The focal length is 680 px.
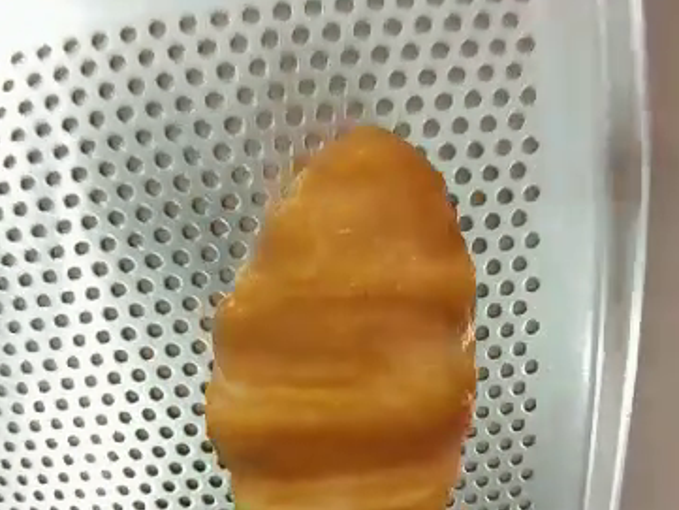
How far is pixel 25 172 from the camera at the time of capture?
0.586 ft

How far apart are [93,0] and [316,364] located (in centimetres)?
12.2

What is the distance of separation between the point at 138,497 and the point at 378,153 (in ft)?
0.529

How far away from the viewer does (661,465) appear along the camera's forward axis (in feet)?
0.744

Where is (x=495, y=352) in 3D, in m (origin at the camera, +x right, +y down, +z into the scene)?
(0.049, 0.030, 0.207)

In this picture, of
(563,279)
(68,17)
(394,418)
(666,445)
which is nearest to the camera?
(394,418)

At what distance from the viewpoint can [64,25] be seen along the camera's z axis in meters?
0.167

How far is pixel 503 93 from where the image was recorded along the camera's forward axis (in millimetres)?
183

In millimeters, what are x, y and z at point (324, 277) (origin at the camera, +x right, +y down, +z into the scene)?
(-2, 3, 104)

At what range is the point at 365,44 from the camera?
0.175m

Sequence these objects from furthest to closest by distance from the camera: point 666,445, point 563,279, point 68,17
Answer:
point 666,445 → point 563,279 → point 68,17

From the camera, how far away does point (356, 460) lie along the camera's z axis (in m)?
0.102

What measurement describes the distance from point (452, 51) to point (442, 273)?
92mm

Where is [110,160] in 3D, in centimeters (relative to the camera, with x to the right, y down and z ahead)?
(-6.3, -2.7, 18.0)

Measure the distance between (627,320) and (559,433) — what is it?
48 millimetres

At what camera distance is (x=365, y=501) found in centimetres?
10.1

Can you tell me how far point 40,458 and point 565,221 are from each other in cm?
18.5

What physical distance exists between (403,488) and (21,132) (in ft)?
0.475

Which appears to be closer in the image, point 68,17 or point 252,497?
point 252,497

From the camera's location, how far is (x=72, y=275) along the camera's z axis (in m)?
0.190

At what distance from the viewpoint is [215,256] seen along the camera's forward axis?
0.192 meters

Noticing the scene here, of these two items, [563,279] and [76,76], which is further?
[563,279]

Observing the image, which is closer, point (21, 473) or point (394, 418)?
point (394, 418)
